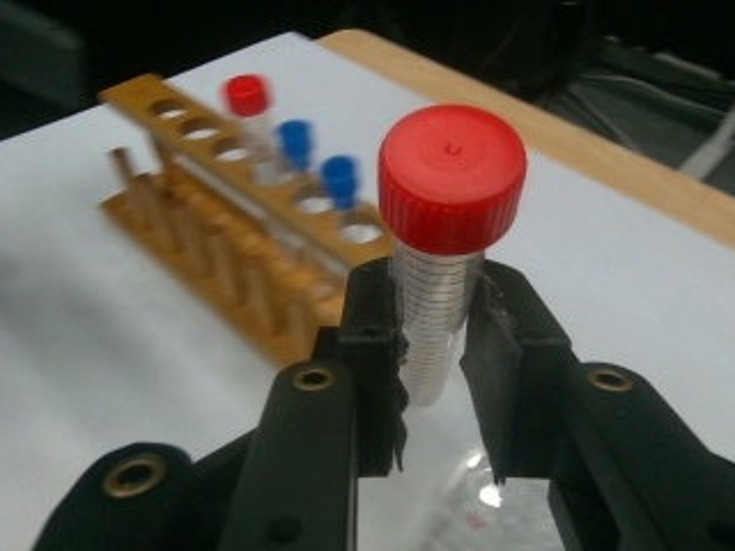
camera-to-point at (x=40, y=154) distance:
0.403 m
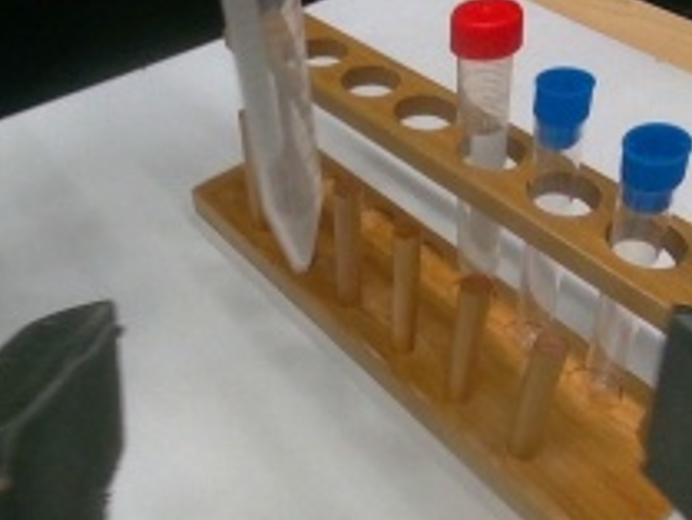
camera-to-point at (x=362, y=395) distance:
0.277 m
